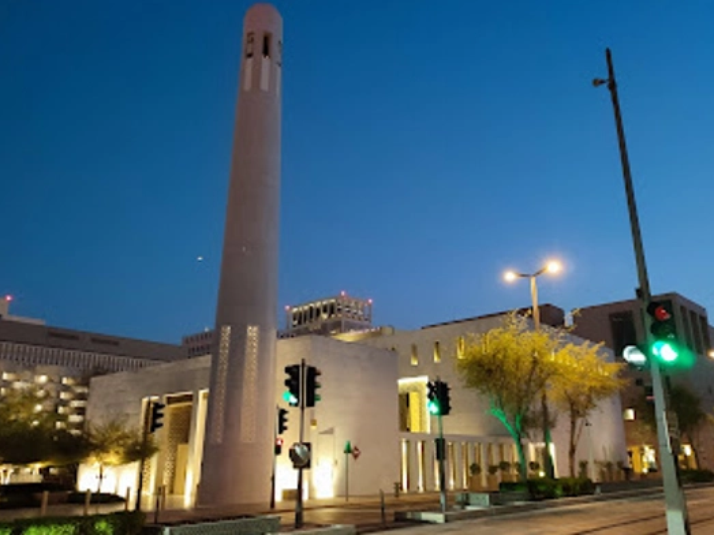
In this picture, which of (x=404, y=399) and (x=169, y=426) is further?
(x=404, y=399)

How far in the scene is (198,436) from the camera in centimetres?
4785

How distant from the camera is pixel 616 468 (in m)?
64.6

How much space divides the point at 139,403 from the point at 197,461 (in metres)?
12.4

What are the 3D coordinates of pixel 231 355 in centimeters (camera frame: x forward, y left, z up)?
(4063, 819, -575)

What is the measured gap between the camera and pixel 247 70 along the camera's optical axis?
156ft

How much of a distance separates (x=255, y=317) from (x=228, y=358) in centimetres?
318

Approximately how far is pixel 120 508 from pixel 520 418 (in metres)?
22.6

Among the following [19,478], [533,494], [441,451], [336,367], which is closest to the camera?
[441,451]

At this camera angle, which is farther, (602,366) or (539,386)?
(602,366)

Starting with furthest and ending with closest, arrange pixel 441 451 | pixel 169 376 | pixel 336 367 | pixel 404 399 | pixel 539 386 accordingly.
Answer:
pixel 404 399 > pixel 169 376 > pixel 336 367 > pixel 539 386 > pixel 441 451

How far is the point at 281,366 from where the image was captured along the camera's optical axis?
4564cm

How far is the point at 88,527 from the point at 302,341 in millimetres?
28724

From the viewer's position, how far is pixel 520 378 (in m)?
37.6

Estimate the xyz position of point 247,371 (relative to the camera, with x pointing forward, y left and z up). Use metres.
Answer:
(40.34, 7.08, -6.78)

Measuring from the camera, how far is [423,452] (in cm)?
4988

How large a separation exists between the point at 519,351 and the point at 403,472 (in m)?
16.5

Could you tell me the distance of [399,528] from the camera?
2047cm

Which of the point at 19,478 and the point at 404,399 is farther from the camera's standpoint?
the point at 19,478

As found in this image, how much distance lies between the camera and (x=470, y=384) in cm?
3997

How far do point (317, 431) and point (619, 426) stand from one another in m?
43.6

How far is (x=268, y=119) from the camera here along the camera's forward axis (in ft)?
151

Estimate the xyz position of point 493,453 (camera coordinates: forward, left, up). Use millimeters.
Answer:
(54139, -12057, -16450)
